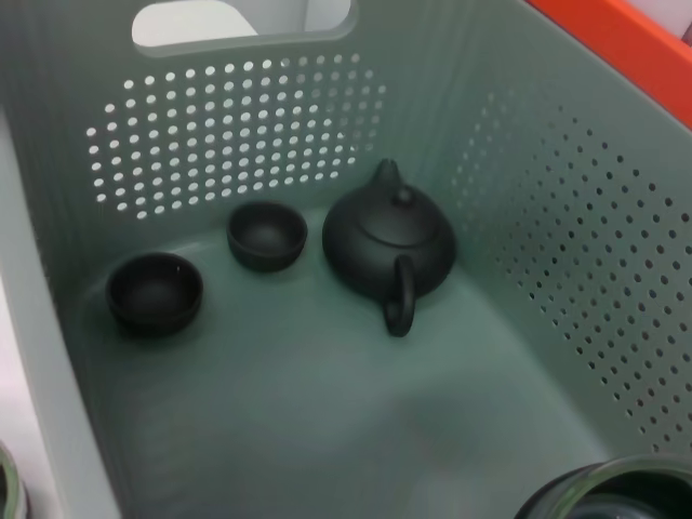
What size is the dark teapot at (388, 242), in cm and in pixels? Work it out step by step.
Physical size ≈ 8.3 cm
Edges: (346, 195), (432, 290)
Apparent size = √((432 − 346)² + (290 − 195)²) = 128 px
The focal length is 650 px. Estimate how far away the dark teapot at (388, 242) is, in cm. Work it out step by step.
Depth = focal length × physical size / apparent size = 650 × 8.3 / 128 = 42.1 cm
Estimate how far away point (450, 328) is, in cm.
41.5
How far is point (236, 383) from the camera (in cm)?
36.2
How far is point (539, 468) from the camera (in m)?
0.359
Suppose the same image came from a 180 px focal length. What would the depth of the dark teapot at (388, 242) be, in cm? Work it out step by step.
Depth = focal length × physical size / apparent size = 180 × 8.3 / 128 = 11.7 cm
